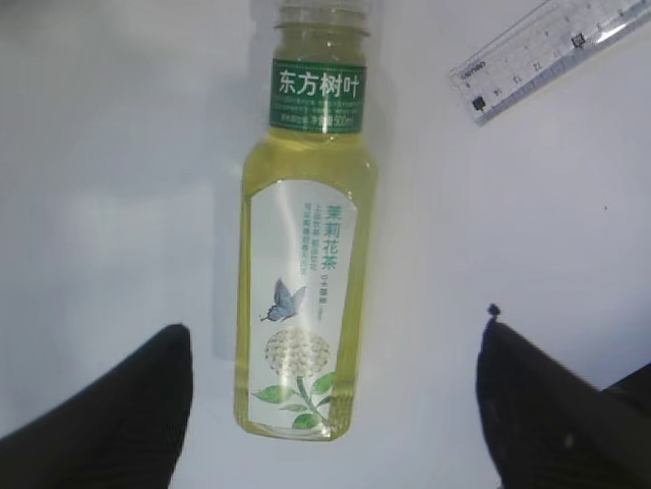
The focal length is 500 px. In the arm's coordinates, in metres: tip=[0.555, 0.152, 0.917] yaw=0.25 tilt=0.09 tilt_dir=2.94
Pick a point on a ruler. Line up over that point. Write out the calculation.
Ruler: at (566, 31)
Spot straight below the gripper: (349, 233)
Gap right in the picture ≈ 0.095 m
Gap up in the picture ≈ 0.081 m
Picture right, in the arm's axes = (cos(yaw), sin(yaw)) = (cos(0.25), sin(0.25)) = (0.969, 0.247)
Picture up, in the arm's axes = (-sin(yaw), cos(yaw)) = (-0.247, 0.969)
Move = gap right × picture right + gap up × picture up = 0.095 × (0.969, 0.247) + 0.081 × (-0.247, 0.969) = (0.072, 0.102) m
Goal = tip + move = (0.555, 0.152) + (0.072, 0.102) = (0.627, 0.254) m
Length of the move = √(0.072² + 0.102²) = 0.125 m
Already lined up (within 0.02 m)? 0.125 ≥ 0.02, so no
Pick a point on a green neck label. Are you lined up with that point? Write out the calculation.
Green neck label: at (317, 97)
Spot straight below the gripper: (349, 233)
Gap right in the picture ≈ -0.014 m
Gap up in the picture ≈ 0.054 m
Picture right, in the arm's axes = (cos(yaw), sin(yaw)) = (cos(0.25), sin(0.25)) = (0.969, 0.247)
Picture up, in the arm's axes = (-sin(yaw), cos(yaw)) = (-0.247, 0.969)
Move = gap right × picture right + gap up × picture up = -0.014 × (0.969, 0.247) + 0.054 × (-0.247, 0.969) = (-0.027, 0.049) m
Goal = tip + move = (0.555, 0.152) + (-0.027, 0.049) = (0.528, 0.201) m
Length of the move = √((-0.027)² + 0.049²) = 0.056 m
Lined up (within 0.02 m)? 0.056 ≥ 0.02, so no
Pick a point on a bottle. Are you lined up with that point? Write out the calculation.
Bottle: at (310, 175)
Spot straight below the gripper: (349, 233)
Gap right in the picture ≈ -0.015 m
Gap up in the picture ≈ 0.025 m
Picture right, in the arm's axes = (cos(yaw), sin(yaw)) = (cos(0.25), sin(0.25)) = (0.969, 0.247)
Picture up, in the arm's axes = (-sin(yaw), cos(yaw)) = (-0.247, 0.969)
Move = gap right × picture right + gap up × picture up = -0.015 × (0.969, 0.247) + 0.025 × (-0.247, 0.969) = (-0.021, 0.021) m
Goal = tip + move = (0.555, 0.152) + (-0.021, 0.021) = (0.534, 0.173) m
Length of the move = √((-0.021)² + 0.021²) = 0.030 m
Lined up (within 0.02 m)? 0.030 ≥ 0.02, so no
